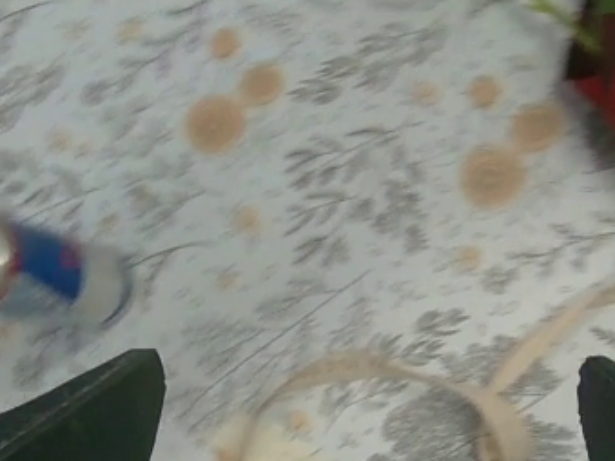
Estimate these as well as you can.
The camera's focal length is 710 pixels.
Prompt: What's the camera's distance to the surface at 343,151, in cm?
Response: 45.7 cm

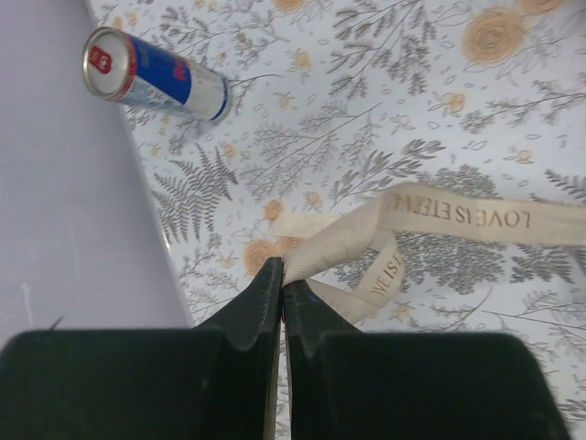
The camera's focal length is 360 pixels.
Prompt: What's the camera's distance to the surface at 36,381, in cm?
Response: 3.1 cm

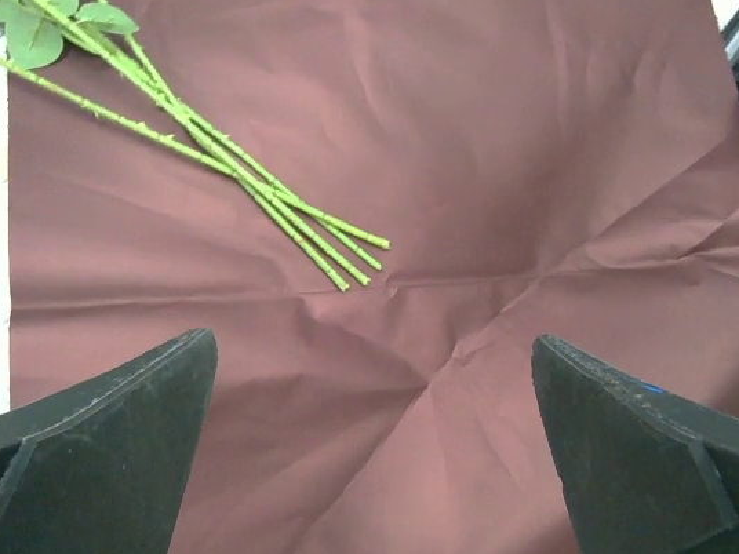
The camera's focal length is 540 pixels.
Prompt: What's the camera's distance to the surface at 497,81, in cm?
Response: 43.0 cm

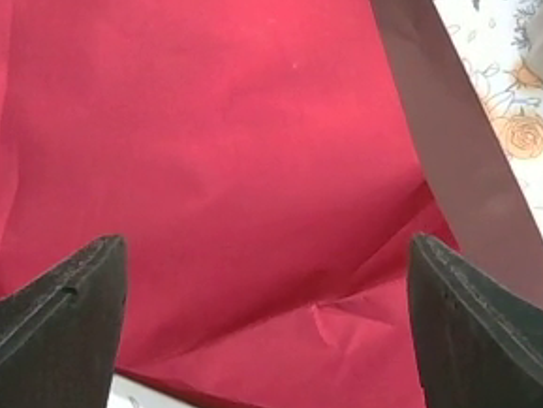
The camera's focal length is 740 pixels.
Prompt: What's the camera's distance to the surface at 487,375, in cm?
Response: 9.5 cm

